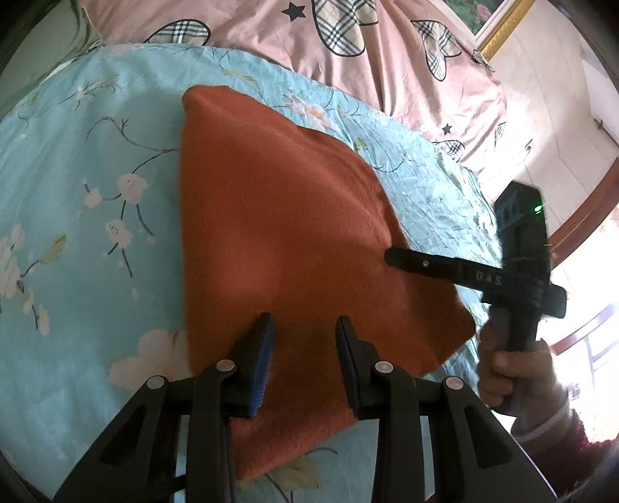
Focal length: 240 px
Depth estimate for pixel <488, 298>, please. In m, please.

Approx. 0.168 meters.

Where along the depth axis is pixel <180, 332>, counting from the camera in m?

Approx. 0.116 meters.

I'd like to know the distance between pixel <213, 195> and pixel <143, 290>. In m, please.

Approx. 0.073 meters.

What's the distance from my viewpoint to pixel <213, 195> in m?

Approx. 0.139 meters.

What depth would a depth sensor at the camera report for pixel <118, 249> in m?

Approx. 0.119 meters.

